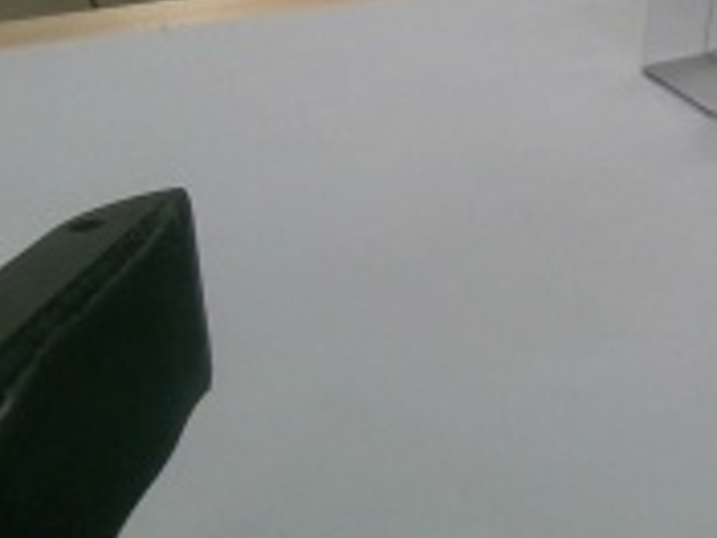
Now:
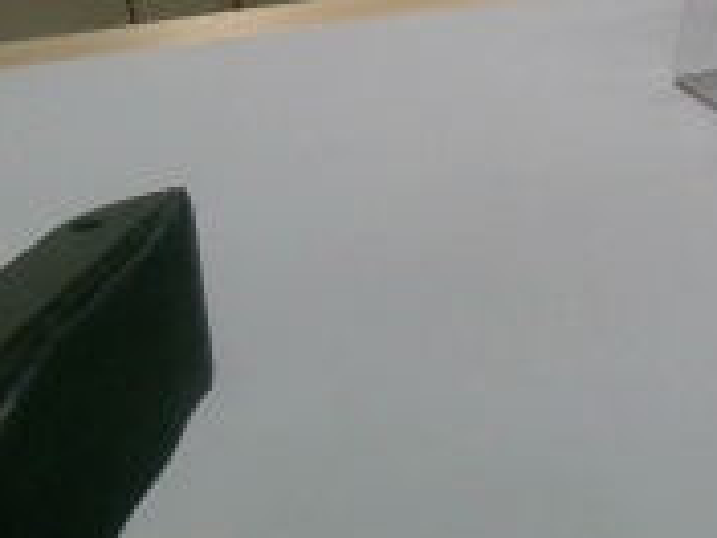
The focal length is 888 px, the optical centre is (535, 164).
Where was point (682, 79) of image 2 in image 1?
[650, 68]
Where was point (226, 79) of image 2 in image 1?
[172, 69]
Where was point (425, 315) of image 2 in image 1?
[375, 322]
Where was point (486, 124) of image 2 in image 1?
[445, 116]
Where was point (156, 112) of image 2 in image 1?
[97, 104]
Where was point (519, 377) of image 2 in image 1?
[473, 387]
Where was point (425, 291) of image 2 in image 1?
[376, 295]
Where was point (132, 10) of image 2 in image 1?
out of view
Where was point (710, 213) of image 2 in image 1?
[677, 209]
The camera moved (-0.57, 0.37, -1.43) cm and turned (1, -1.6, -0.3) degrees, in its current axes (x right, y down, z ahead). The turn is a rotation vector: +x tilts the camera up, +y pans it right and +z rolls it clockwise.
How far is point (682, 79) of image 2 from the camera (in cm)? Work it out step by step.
Same point in image 1: (650, 68)
Lens distortion: small
Without the rotation = (650, 68) rotated by (-1, 1.6, 0.3) degrees = (676, 84)
Disparity in x = 676 - 682 = -6 px, too small to triangulate
Depth ~ 42.2 cm
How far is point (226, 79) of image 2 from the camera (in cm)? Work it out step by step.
Same point in image 1: (172, 69)
Lens distortion: small
Without the rotation = (172, 69) rotated by (-1, 1.6, 0.3) degrees = (202, 84)
Disparity in x = 202 - 226 = -24 px
Pixels from centre = 202 - 535 = -333 px
Depth = (focal length * move right - pixels from centre * move ahead) / disparity = (888 * (-0.57) - (-333) * (-1.43)) / (-24) = (-506.16 - 476.19) / (-24) = -982.35 / (-24) = 40.9 cm
